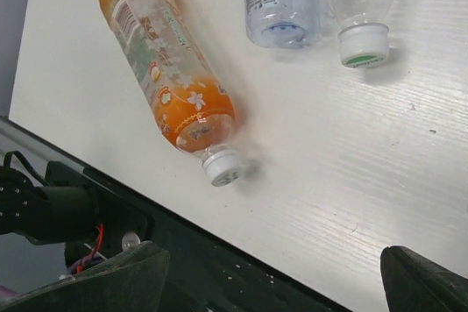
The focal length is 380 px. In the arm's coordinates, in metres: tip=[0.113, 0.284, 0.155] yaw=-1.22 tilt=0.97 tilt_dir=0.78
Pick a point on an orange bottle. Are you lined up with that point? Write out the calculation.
Orange bottle: at (187, 95)
Where the gripper would land if lowered vertically: (379, 228)
Gap right in the picture ≈ -0.133 m
Gap up in the picture ≈ 0.100 m
Picture right, in the arm's axes = (cos(yaw), sin(yaw)) = (cos(-1.22), sin(-1.22)) = (0.344, -0.939)
Picture up, in the arm's axes = (-sin(yaw), cos(yaw)) = (0.939, 0.344)
Move = gap right · picture right + gap up · picture up = -0.133 · (0.344, -0.939) + 0.100 · (0.939, 0.344) = (0.048, 0.159) m
Target = tip + move = (0.113, 0.284) + (0.048, 0.159) = (0.161, 0.443) m
Length of the move = √(0.048² + 0.159²) = 0.166 m
Lined up (within 0.02 m)? 0.166 ≥ 0.02, so no
